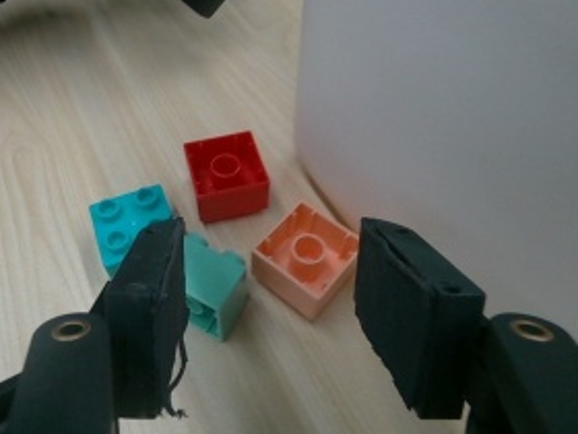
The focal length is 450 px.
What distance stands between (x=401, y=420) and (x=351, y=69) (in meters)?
0.120

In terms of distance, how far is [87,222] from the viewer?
195mm

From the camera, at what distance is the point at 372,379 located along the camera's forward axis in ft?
0.550

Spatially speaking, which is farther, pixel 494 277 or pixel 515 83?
pixel 494 277

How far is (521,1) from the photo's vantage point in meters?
0.087

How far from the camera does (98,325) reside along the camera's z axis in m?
0.065

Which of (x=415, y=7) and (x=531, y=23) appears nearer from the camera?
(x=531, y=23)

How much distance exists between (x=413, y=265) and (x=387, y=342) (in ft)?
0.054

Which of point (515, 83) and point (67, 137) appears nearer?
point (515, 83)

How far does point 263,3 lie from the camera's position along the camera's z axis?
306 mm

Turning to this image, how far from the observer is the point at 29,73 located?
24.9 centimetres

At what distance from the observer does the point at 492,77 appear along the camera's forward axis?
10.0 centimetres

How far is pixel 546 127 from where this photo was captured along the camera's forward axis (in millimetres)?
94

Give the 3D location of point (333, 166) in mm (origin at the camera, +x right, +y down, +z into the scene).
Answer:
(17, -20, 183)

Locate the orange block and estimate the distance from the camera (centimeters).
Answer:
[304, 259], 17.8 centimeters

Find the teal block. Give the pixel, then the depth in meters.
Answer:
(213, 286), 0.149 meters

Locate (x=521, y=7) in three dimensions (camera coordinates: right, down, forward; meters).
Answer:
(0.042, -0.038, 0.088)

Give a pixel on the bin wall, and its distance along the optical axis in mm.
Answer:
[498,162], 109 mm

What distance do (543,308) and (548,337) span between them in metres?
0.053

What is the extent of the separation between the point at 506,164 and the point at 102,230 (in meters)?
0.139
